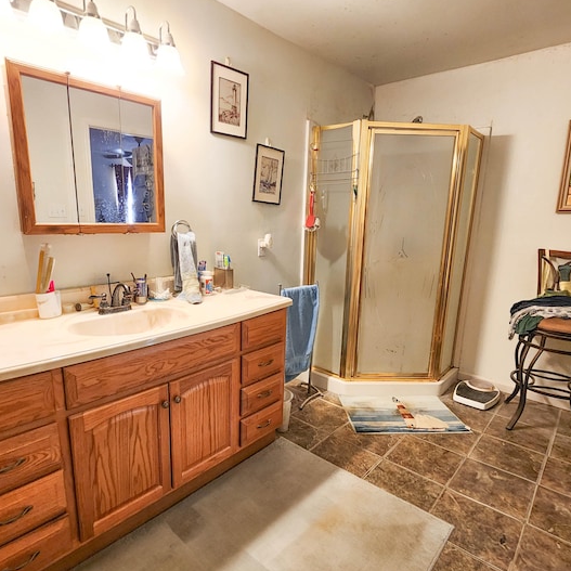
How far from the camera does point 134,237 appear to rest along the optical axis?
186 cm

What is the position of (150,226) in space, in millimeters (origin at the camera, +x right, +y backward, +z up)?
(-672, -1860, 286)

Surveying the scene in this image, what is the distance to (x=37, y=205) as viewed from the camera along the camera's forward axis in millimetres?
1492

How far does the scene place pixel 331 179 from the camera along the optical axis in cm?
274

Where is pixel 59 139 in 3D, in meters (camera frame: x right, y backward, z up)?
(-0.92, -1.54, 0.59)

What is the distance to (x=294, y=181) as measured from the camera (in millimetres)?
2744

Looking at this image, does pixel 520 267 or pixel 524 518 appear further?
pixel 520 267

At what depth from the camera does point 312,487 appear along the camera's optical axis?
1786 millimetres

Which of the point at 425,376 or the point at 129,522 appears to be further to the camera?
the point at 425,376

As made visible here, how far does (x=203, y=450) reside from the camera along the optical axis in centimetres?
163

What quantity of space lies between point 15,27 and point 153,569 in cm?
207

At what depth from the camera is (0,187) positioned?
1424 mm

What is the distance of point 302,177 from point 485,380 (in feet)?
7.02

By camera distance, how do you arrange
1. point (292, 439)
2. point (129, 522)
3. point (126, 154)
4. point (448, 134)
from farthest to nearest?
point (448, 134) → point (292, 439) → point (126, 154) → point (129, 522)

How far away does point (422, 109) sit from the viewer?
10.2 feet

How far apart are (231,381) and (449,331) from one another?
1.94 meters

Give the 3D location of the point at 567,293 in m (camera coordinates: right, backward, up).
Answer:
(1.78, -2.44, -0.05)

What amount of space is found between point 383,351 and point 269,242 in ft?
3.87

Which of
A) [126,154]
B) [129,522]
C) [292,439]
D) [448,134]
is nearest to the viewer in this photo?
[129,522]

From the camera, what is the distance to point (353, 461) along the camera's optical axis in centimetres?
200

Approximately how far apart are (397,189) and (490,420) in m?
1.68

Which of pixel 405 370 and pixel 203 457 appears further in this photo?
pixel 405 370

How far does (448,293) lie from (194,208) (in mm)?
1858
